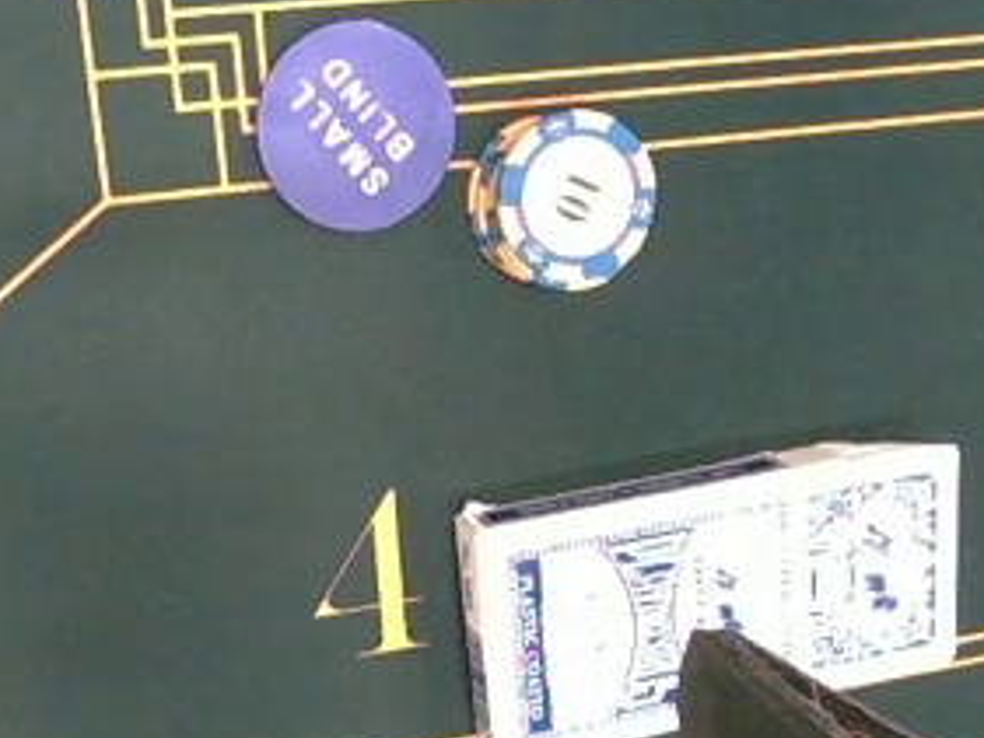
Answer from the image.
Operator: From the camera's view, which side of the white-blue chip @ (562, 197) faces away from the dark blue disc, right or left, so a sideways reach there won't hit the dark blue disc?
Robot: Right.
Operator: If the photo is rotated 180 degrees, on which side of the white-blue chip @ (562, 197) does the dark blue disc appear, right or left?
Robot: Right.
